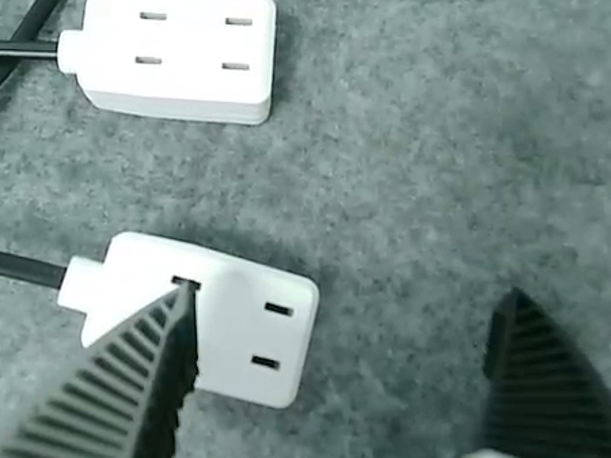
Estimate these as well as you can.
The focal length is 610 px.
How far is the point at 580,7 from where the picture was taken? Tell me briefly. 17.9 centimeters.
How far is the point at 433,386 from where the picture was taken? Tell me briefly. 15.8 centimeters.
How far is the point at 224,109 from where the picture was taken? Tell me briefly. 15.6 centimeters.
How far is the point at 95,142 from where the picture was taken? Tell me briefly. 16.5 centimeters.
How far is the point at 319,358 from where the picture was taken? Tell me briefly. 15.8 centimeters.
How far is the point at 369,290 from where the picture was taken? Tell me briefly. 16.2 centimeters.
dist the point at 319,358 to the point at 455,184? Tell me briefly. Roughly 5.9 centimeters.
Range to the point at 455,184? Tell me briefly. Roughly 16.8 centimeters from the viewpoint.
